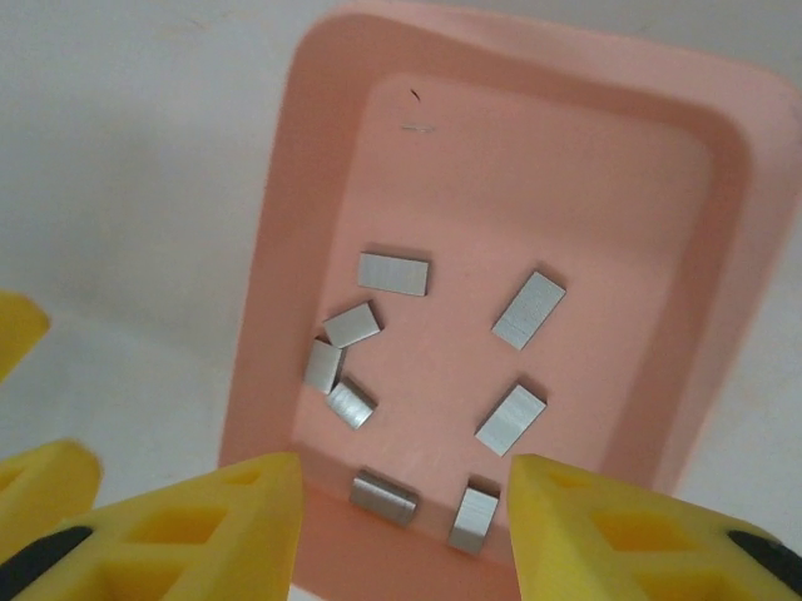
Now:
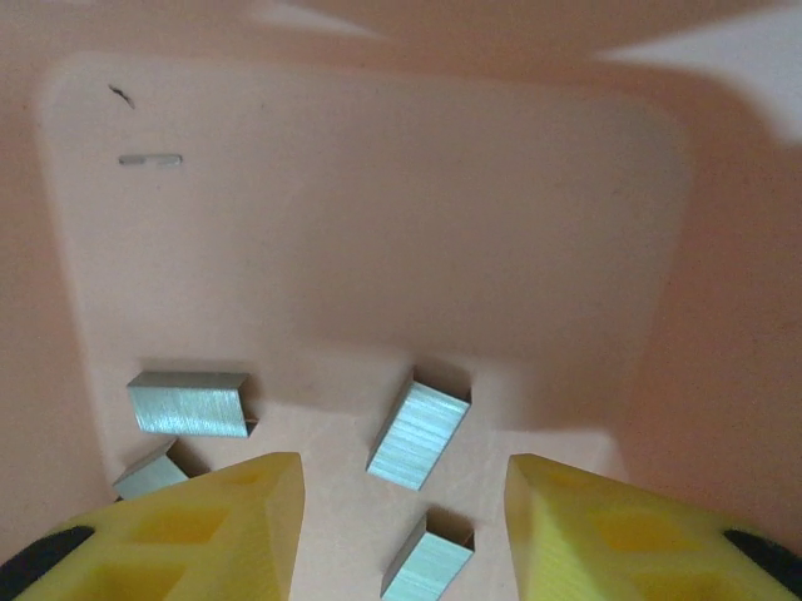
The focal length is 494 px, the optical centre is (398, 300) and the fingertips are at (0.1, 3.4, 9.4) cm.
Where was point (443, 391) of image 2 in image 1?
[551, 280]
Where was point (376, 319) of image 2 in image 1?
[519, 234]
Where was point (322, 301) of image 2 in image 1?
[489, 220]
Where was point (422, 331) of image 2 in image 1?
[545, 243]
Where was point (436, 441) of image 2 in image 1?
[540, 314]
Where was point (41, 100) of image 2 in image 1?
[370, 92]
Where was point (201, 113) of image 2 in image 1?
[453, 109]
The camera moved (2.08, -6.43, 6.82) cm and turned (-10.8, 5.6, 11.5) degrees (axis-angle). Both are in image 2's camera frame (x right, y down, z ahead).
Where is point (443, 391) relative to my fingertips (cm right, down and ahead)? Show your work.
Match in image 1: (551, 280)
Lens distortion: small
Without the rotation = (551, 280) rotated by (10.8, -5.6, -11.5) degrees = (487, 161)
Disparity in y = 161 − 391 = -230 px
Pixels from centre = 161 − 300 = -139 px
Depth = (focal length × move down − pixels from centre × move ahead) ÷ disparity = (494 × (-6.43) − (-139) × 6.82) ÷ (-230) = (-3176.42 − (-947.98)) ÷ (-230) = -2228.44 ÷ (-230) = 9.7 cm
Right of the camera = (x − centre x) × depth ÷ focal length = (443 − 398) × 9.7 ÷ 494 = 0.9 cm
Down from the camera = (y − centre y) × depth ÷ focal length = (391 − 300) × 9.7 ÷ 494 = 1.8 cm
Offset = (right, down, depth) − fingertips = (0.9, 1.8, 9.7) − (0.1, 3.4, 9.4) = (0.8, -1.6, 0.3) cm
Between the fingers? maybe
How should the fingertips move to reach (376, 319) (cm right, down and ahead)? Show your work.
Match in image 1: (519, 234)
Lens distortion: small
Without the rotation = (519, 234) rotated by (10.8, -5.6, -11.5) degrees = (448, 119)
Disparity in y = 119 − 319 = -200 px
Pixels from centre = 119 − 300 = -181 px
Depth = (focal length × move down − pixels from centre × move ahead) ÷ disparity = (494 × (-6.43) − (-181) × 6.82) ÷ (-200) = (-3176.42 − (-1234.42)) ÷ (-200) = -1942 ÷ (-200) = 9.7 cm
Right of the camera = (x − centre x) × depth ÷ focal length = (376 − 398) × 9.7 ÷ 494 = -0.4 cm
Down from the camera = (y − centre y) × depth ÷ focal length = (319 − 300) × 9.7 ÷ 494 = 0.4 cm
Offset = (right, down, depth) − fingertips = (-0.4, 0.4, 9.7) − (0.1, 3.4, 9.4) = (-0.5, -3.0, 0.3) cm
Between the fingers? no
